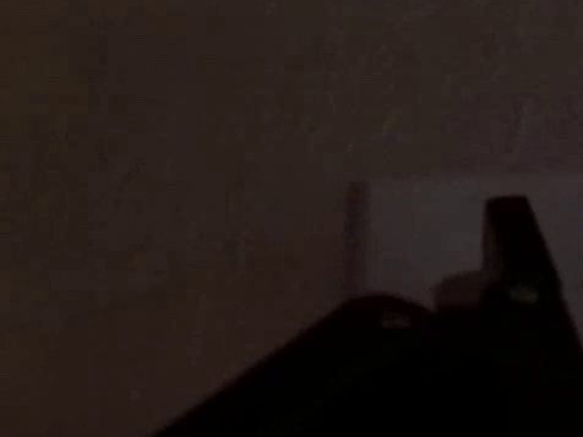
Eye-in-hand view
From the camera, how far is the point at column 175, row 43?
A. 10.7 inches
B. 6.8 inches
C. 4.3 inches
A. 10.7 inches
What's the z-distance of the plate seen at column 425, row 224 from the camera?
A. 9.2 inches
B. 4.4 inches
A. 9.2 inches
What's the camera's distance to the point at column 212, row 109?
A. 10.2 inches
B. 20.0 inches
A. 10.2 inches
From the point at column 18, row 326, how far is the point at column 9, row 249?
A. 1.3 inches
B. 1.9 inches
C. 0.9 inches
C. 0.9 inches
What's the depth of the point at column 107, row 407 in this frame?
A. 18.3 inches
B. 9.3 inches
B. 9.3 inches
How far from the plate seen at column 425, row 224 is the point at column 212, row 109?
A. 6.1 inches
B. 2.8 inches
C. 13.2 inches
B. 2.8 inches
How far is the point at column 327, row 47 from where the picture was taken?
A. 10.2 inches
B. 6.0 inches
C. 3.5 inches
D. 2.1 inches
A. 10.2 inches
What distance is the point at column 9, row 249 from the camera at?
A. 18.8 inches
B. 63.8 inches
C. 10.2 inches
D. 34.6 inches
C. 10.2 inches
